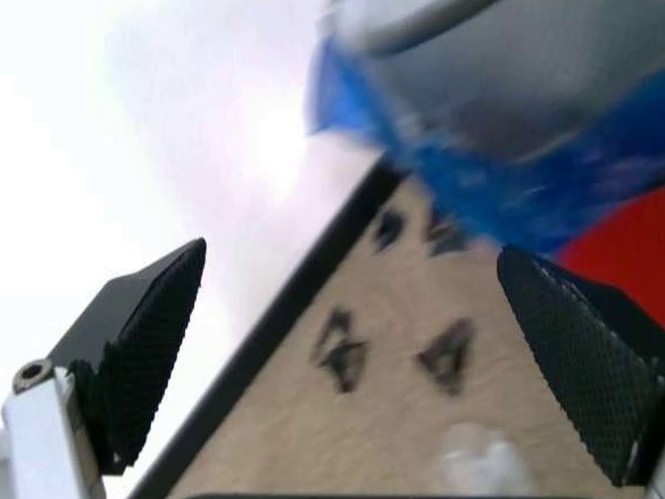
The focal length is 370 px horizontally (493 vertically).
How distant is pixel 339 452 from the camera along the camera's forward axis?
399 millimetres

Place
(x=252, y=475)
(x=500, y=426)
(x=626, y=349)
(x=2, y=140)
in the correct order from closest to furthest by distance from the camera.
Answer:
(x=626, y=349) < (x=500, y=426) < (x=2, y=140) < (x=252, y=475)

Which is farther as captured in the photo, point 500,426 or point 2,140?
point 2,140

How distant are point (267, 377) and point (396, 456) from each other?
241 millimetres

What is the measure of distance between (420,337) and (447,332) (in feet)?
0.108

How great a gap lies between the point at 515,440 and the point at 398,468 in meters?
0.107

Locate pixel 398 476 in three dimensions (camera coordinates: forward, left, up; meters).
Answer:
(0.344, -0.061, -0.159)

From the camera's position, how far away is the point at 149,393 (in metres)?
0.087

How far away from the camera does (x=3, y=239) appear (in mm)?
403

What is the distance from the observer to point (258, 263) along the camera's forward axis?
1.690 feet

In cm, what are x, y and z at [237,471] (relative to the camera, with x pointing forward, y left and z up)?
(49.5, 13.0, -22.6)

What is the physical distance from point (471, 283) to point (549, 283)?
1.002 feet

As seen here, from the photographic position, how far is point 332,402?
43.8cm

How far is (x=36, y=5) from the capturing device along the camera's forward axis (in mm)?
354

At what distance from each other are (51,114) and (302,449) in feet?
1.301

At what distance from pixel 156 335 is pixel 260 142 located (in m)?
0.398

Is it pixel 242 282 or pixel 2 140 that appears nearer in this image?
pixel 2 140

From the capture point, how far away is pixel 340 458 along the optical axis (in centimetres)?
39.5

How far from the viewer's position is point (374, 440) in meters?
0.378

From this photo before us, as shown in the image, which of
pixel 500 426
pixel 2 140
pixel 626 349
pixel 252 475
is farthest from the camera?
pixel 252 475

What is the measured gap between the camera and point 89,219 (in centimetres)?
42.7

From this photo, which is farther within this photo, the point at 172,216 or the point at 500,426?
the point at 172,216

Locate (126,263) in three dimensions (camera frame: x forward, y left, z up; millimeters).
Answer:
(455, 260, -13)
